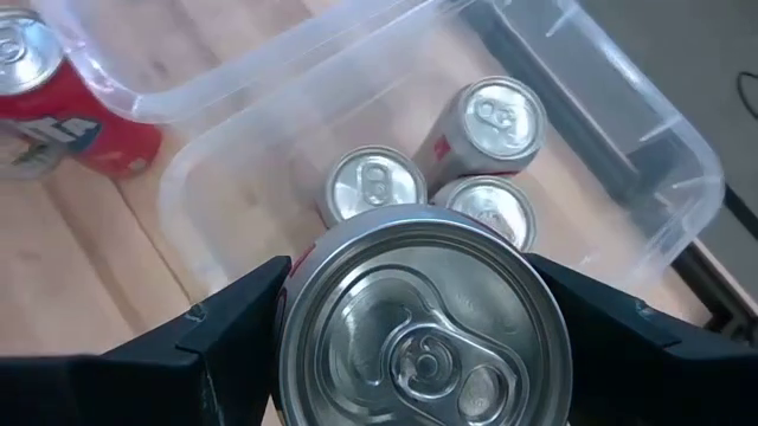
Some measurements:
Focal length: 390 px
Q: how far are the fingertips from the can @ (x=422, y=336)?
2.6 cm
